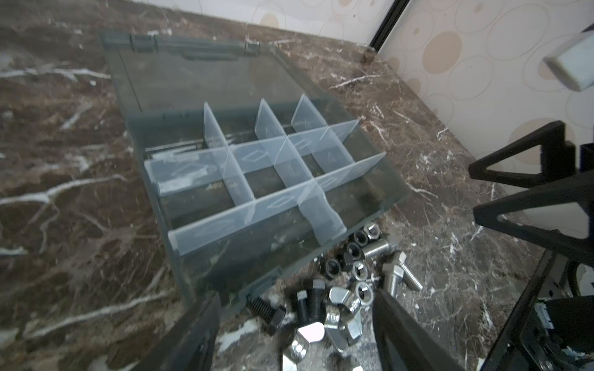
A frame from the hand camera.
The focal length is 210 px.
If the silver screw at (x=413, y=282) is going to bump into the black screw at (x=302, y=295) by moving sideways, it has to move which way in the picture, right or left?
left
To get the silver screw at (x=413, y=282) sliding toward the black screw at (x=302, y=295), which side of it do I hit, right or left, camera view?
right
